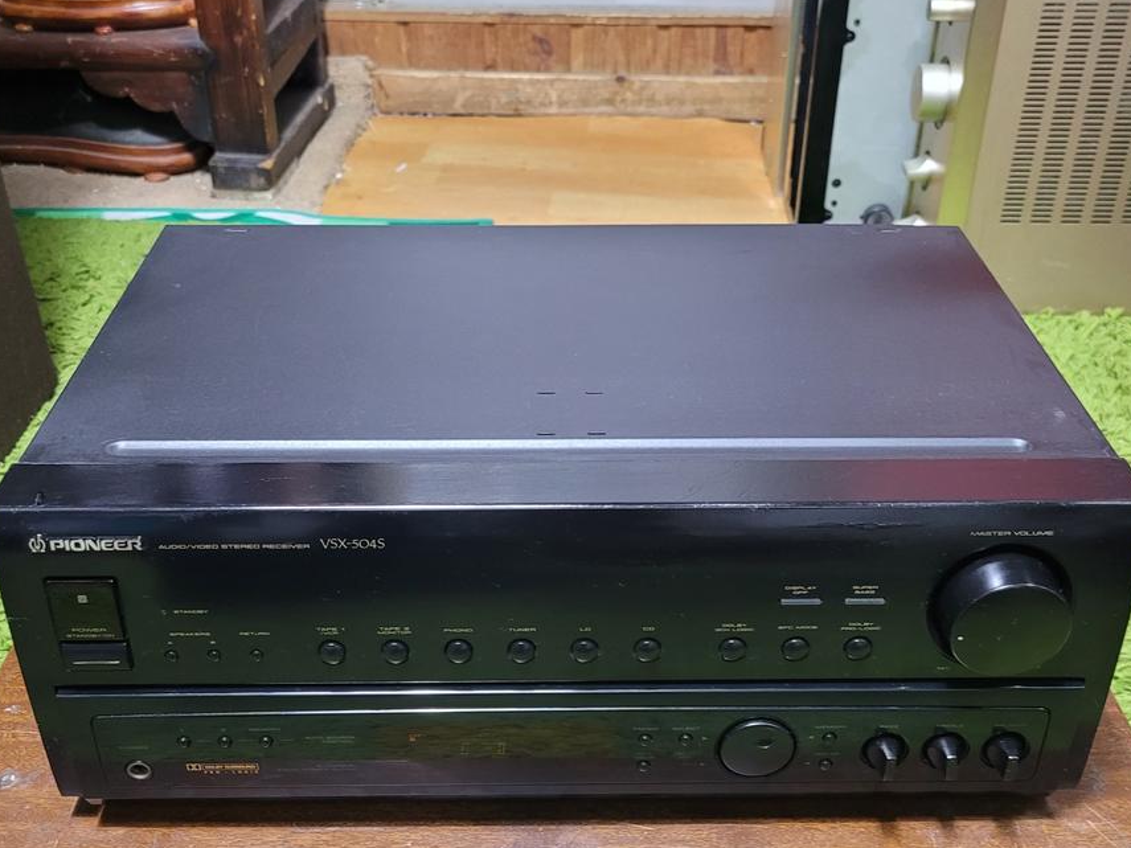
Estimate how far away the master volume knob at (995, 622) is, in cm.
47.4
